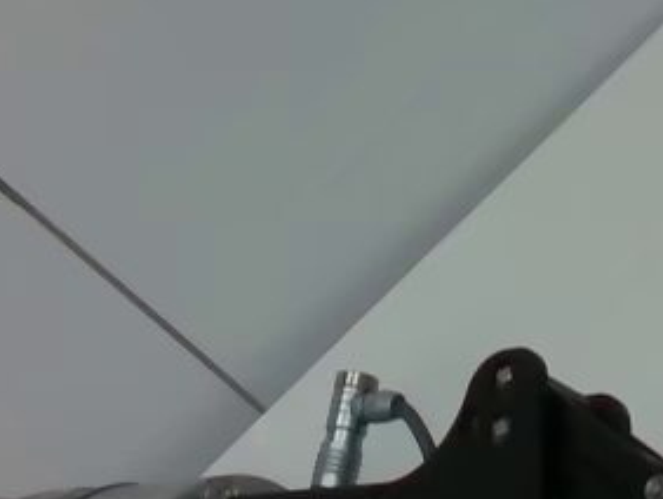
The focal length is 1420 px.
Could you tell me how far apart pixel (297, 29) and pixel (240, 198) really are (inches)? Format: JSON
Answer: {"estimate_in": 3.6}
Find the distance between pixel (320, 231) and the camera. In inches, please. Format: JSON
Answer: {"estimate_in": 29.3}
From where this photo was taken, how far away is pixel (29, 387) (inches)? Format: JSON
Answer: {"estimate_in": 28.7}
How far does the camera sit from pixel (12, 50) (inches)? Format: JSON
Answer: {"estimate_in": 26.2}
What's the z-distance of pixel (240, 198) from the camera (inches)? Format: JSON
Answer: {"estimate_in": 28.5}
Estimate the true distance between pixel (12, 50) and pixel (349, 262). In inches, please. Format: JSON
Answer: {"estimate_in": 8.0}
distance pixel (29, 387) and pixel (168, 135)
In inches, please. Format: JSON
Answer: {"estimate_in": 5.7}
Check whether the distance from the camera to pixel (168, 135) is below 50 inches. Format: JSON
Answer: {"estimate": true}
